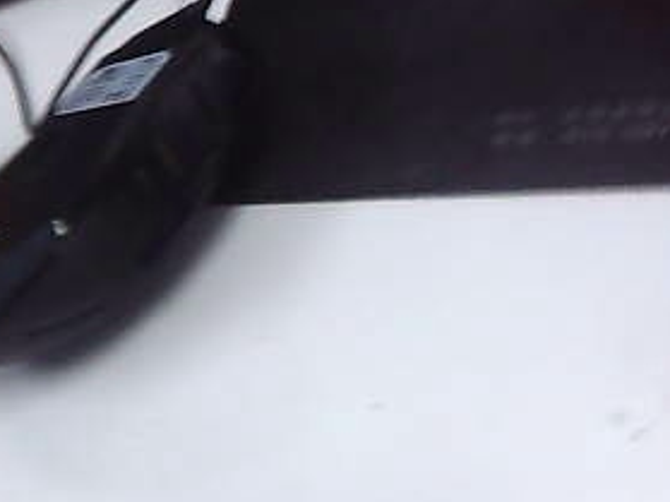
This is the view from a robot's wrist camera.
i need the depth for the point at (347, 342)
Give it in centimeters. 26.7 cm
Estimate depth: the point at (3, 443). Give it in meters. 0.268 m
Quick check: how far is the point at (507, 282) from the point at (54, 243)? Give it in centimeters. 10.8 cm
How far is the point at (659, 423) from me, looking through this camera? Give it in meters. 0.237 m
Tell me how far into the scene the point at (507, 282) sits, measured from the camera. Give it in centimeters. 26.9 cm
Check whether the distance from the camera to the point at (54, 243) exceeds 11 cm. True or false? true
